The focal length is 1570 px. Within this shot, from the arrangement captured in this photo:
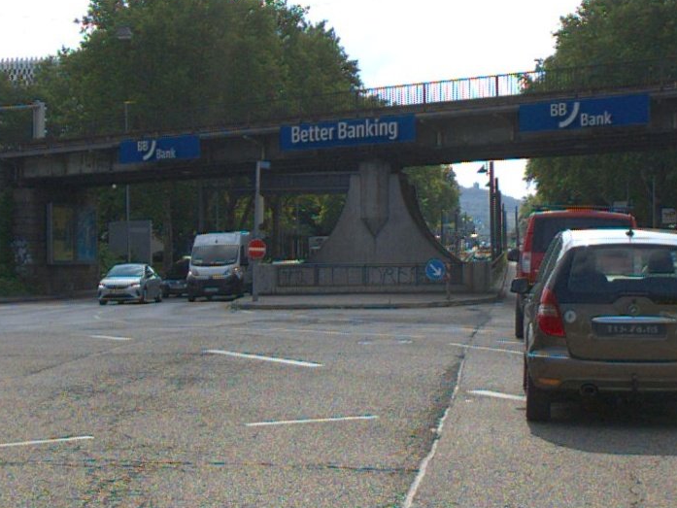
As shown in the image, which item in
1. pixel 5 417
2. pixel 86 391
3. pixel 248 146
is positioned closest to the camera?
pixel 5 417

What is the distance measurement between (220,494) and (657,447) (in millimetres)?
4081

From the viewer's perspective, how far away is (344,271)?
56.2 metres

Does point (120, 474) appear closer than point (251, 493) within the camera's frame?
No

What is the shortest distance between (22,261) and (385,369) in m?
57.2

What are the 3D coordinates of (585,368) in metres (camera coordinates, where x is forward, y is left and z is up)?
(13.37, -2.09, -0.93)

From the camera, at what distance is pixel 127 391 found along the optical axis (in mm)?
16560

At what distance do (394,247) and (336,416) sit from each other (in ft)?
149

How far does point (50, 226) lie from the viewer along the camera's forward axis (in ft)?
245

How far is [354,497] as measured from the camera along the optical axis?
1015 centimetres

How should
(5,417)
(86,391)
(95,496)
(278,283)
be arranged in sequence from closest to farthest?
(95,496)
(5,417)
(86,391)
(278,283)

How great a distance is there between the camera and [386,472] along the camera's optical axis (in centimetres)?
1127

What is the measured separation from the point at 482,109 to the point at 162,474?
4503 centimetres

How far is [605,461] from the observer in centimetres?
1187

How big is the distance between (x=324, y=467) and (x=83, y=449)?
2.24 m

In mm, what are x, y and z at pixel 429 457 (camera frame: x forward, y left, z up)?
(12007, -692, -1479)

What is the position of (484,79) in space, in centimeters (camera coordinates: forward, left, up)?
(5543, -514, 587)

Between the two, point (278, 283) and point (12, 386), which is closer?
point (12, 386)

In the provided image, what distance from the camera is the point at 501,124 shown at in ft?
185

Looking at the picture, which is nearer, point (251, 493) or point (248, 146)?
point (251, 493)

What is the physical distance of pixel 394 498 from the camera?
10180 millimetres

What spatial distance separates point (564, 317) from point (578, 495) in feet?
10.9

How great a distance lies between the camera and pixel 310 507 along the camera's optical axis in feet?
32.1
